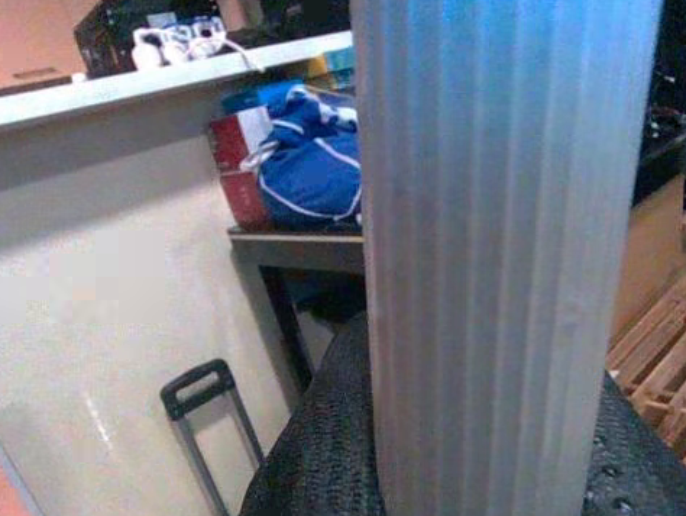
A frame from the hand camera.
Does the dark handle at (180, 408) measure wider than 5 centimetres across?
Yes.
